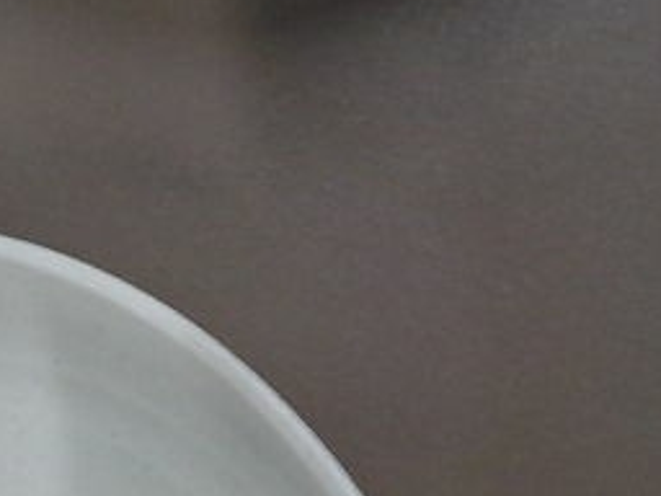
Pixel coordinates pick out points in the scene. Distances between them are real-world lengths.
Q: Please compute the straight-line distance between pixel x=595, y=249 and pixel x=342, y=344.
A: 1.8 inches
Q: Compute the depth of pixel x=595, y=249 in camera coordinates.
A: 8.0 inches
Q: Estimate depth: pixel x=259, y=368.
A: 8.3 inches
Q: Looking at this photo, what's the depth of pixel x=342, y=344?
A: 8.2 inches
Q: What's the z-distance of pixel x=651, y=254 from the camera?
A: 7.9 inches
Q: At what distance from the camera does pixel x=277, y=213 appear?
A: 8.3 inches
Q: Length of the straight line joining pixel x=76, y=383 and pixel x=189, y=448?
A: 0.9 inches
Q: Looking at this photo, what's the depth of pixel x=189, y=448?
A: 7.9 inches
